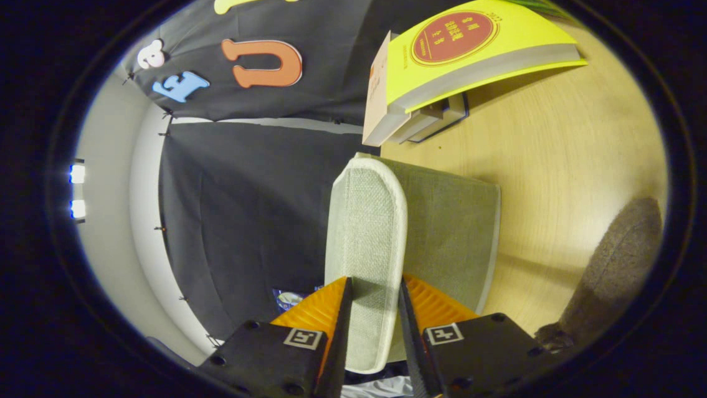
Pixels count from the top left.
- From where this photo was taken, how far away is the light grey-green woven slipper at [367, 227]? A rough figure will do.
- 14 cm.
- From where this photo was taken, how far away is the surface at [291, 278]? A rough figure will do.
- 115 cm.
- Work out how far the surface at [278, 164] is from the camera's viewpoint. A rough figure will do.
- 104 cm.
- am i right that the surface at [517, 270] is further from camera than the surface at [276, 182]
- No.
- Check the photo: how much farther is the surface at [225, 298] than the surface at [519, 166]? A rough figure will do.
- 94 cm.
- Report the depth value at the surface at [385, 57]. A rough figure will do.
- 31 cm.
